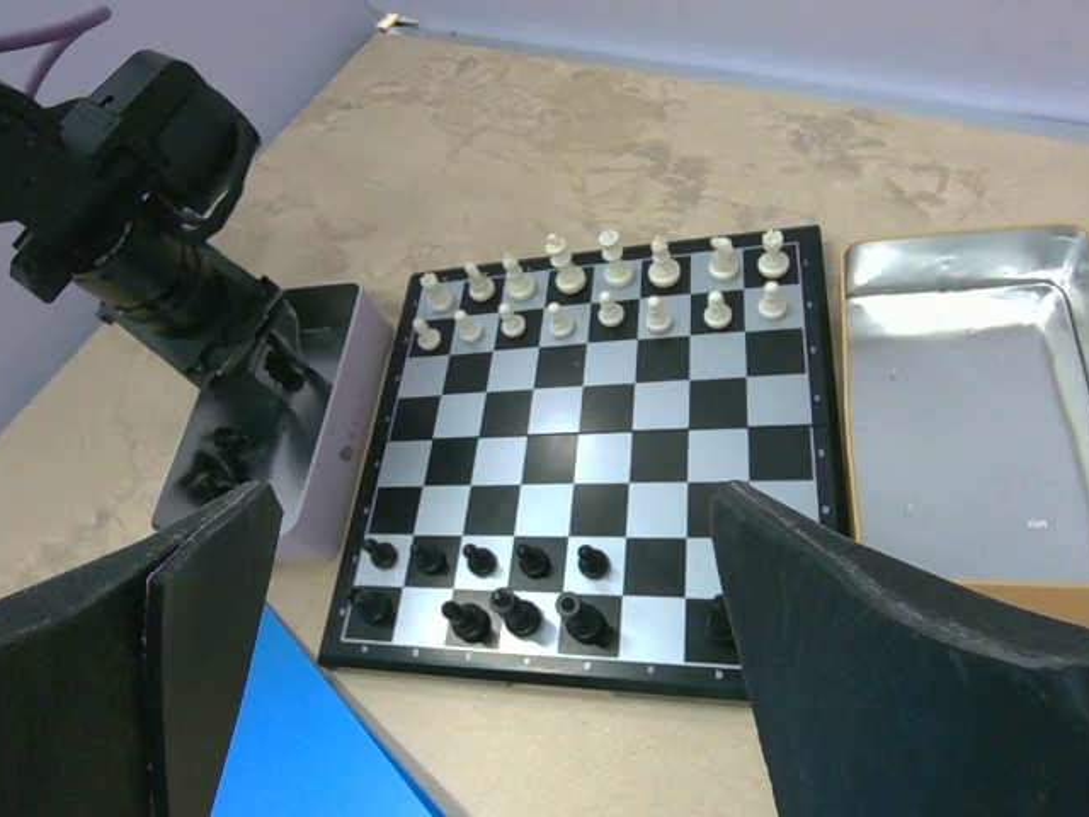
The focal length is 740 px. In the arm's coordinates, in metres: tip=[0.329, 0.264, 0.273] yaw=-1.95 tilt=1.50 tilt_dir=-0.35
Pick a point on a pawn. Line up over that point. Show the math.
Pawn: pixel (718, 314)
Going straight down, the gripper lands at: (682, 737)
Error right in the picture: about 0.056 m
Error up in the picture: about 0.225 m
Picture right, in the arm's axes = (cos(yaw), sin(yaw)) = (cos(-1.95), sin(-1.95)) = (-0.370, -0.929)
Picture up, in the arm's axes = (-sin(yaw), cos(yaw)) = (0.929, -0.370)
Move = error right * picture right + error up * picture up = 0.056 * (-0.370, -0.929) + 0.225 * (0.929, -0.370) = (0.188, -0.135) m
Goal = tip + move = (0.329, 0.264) + (0.188, -0.135) = (0.517, 0.129) m
Distance to move = sqrt(0.188^2 + (-0.135)^2) = 0.231 m
Lined up before moving (within 0.02 m)? 0.231 >= 0.02, so no
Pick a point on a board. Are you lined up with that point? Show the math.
Board: pixel (558, 443)
Going straight down, the gripper lands at: (682, 737)
Error right in the picture: about -0.047 m
Error up in the picture: about 0.161 m
Picture right, in the arm's axes = (cos(yaw), sin(yaw)) = (cos(-1.95), sin(-1.95)) = (-0.370, -0.929)
Picture up, in the arm's axes = (-sin(yaw), cos(yaw)) = (0.929, -0.370)
Move = error right * picture right + error up * picture up = -0.047 * (-0.370, -0.929) + 0.161 * (0.929, -0.370) = (0.167, -0.016) m
Goal = tip + move = (0.329, 0.264) + (0.167, -0.016) = (0.496, 0.248) m
Distance to move = sqrt(0.167^2 + (-0.016)^2) = 0.168 m
Lined up (within 0.02 m)? 0.168 >= 0.02, so no
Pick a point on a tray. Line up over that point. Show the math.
Tray: pixel (1014, 494)
Going straight down, the gripper lands at: (682, 737)
Error right in the picture: about 0.173 m
Error up in the picture: about 0.097 m
Picture right, in the arm's axes = (cos(yaw), sin(yaw)) = (cos(-1.95), sin(-1.95)) = (-0.370, -0.929)
Picture up, in the arm's axes = (-sin(yaw), cos(yaw)) = (0.929, -0.370)
Move = error right * picture right + error up * picture up = 0.173 * (-0.370, -0.929) + 0.097 * (0.929, -0.370) = (0.026, -0.197) m
Goal = tip + move = (0.329, 0.264) + (0.026, -0.197) = (0.355, 0.067) m
Distance to move = sqrt(0.026^2 + (-0.197)^2) = 0.199 m
Lined up before moving (within 0.02 m)? 0.199 >= 0.02, so no
